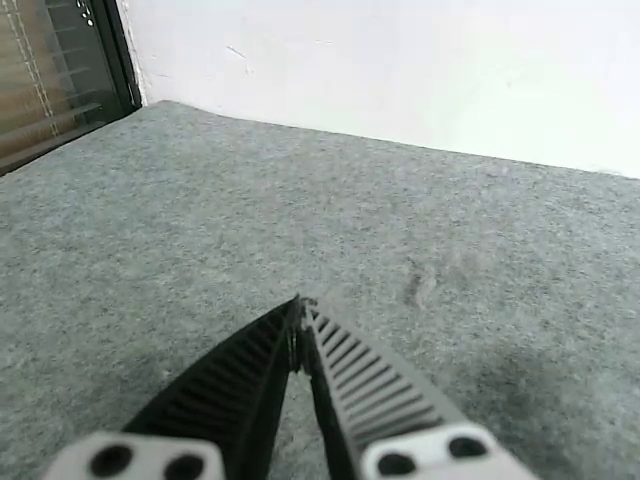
please estimate depth for the point at (x=248, y=302)
Use a full sentence. The picture puts the point at (x=248, y=302) at a depth of 28.4cm.
please estimate depth for the point at (x=22, y=150)
Use a full sentence. The picture puts the point at (x=22, y=150) at a depth of 47.9cm.
please estimate depth for the point at (x=434, y=281)
Use a full sentence. The picture puts the point at (x=434, y=281) at a depth of 29.6cm.
please estimate depth for the point at (x=22, y=139)
Use a full sentence. The picture puts the point at (x=22, y=139) at a depth of 48.0cm.
please estimate depth for the point at (x=285, y=284)
Use a full sentence. The picture puts the point at (x=285, y=284) at a depth of 29.7cm.
please estimate depth for the point at (x=561, y=248)
Use a full sentence. The picture puts the point at (x=561, y=248) at a depth of 32.1cm.
